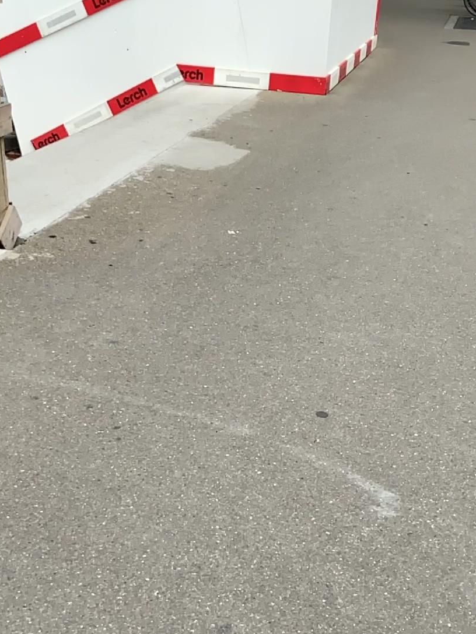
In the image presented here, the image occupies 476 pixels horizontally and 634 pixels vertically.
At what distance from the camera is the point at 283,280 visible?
3884 mm

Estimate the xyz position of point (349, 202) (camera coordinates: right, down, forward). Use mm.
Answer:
(578, -598, 4939)

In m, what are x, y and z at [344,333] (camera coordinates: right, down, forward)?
(0.39, 0.06, 3.43)

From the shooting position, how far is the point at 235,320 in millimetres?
3473

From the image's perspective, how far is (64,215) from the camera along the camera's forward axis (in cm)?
448

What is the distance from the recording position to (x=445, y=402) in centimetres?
298

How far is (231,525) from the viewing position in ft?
7.50

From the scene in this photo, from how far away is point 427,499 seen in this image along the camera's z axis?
2.46m

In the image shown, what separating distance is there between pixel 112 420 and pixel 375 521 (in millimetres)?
835

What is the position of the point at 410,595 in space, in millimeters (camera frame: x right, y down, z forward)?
(390, 631, 2095)

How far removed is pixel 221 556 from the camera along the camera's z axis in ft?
7.12

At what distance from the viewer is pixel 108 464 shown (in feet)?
8.21

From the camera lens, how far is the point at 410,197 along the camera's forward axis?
507 cm

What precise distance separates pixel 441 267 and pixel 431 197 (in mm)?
1034
